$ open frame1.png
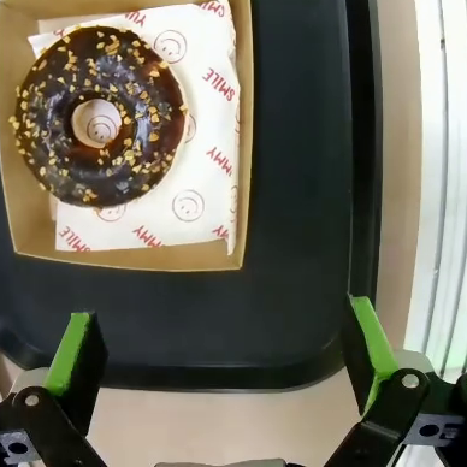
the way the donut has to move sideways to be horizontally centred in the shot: right.
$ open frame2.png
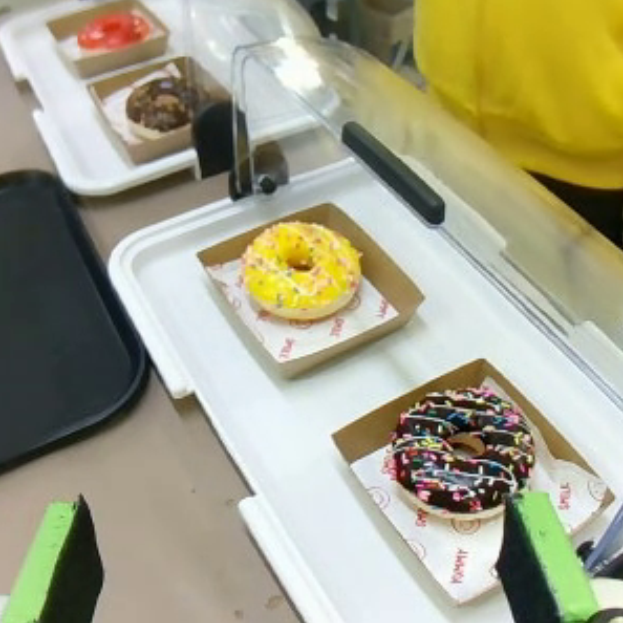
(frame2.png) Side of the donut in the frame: right.
